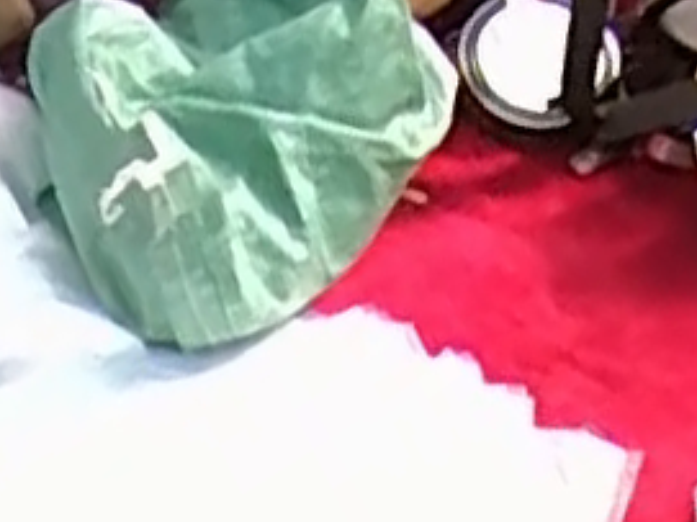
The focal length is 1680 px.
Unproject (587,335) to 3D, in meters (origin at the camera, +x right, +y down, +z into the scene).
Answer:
(0.089, 0.028, 0.633)

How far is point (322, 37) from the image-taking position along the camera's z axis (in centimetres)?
63.0

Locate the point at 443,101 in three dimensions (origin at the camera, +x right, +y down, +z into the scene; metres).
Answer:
(0.038, -0.064, 0.684)

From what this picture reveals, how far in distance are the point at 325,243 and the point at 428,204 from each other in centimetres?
10.6

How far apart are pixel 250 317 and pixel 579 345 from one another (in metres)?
0.12

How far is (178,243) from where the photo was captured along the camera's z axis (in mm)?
548

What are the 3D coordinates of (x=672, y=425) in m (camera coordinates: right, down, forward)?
(0.112, 0.057, 0.590)

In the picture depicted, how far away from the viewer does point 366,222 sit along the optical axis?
2.131ft

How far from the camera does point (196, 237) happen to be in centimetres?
54.9

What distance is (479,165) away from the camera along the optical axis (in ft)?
2.45

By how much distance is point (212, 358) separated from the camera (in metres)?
0.61

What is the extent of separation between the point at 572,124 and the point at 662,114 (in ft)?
0.21

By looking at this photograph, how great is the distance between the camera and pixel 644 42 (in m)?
0.81

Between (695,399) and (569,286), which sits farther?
(569,286)

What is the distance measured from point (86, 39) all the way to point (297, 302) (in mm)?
123

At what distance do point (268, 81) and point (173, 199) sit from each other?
0.351 ft

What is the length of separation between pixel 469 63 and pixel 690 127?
0.380 ft

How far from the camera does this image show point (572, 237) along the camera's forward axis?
2.281 ft

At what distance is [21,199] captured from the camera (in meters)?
0.62
